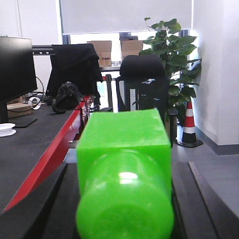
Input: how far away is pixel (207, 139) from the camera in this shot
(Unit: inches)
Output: 112.3 inches.
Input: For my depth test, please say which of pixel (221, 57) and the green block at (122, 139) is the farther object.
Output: Pixel (221, 57).
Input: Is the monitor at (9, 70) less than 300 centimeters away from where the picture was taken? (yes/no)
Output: Yes.
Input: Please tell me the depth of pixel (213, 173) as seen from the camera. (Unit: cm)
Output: 232.2 centimeters.
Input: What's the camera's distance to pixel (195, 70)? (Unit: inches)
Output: 114.5 inches.
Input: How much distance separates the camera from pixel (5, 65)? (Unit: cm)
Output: 132.2 centimeters.
